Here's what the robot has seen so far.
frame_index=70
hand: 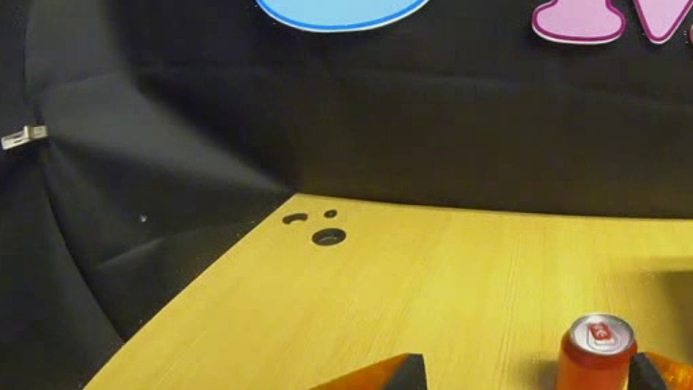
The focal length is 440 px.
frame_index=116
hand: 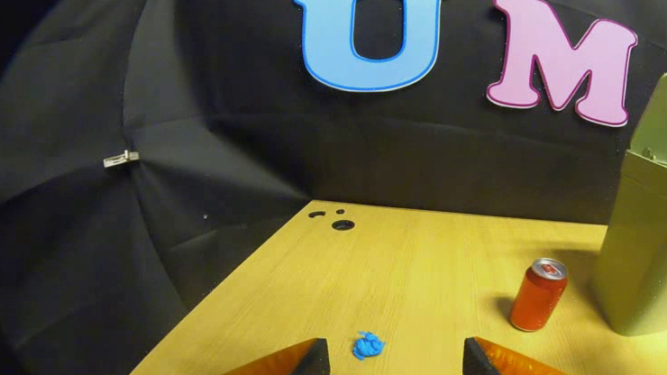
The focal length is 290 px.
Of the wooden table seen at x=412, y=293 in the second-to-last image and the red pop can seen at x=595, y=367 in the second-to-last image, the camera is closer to the red pop can.
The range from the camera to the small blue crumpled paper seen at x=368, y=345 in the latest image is 30.7 centimetres.
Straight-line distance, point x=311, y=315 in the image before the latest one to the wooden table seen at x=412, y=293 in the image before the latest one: 12.7 centimetres.
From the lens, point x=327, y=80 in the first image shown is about 61.8 centimetres away.
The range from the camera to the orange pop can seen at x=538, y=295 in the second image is 27.3 centimetres.
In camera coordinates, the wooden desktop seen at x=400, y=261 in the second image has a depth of 50.2 centimetres.
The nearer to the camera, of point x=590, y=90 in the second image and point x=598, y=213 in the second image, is point x=590, y=90 in the second image.
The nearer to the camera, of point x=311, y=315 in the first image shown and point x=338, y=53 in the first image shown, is point x=311, y=315 in the first image shown.
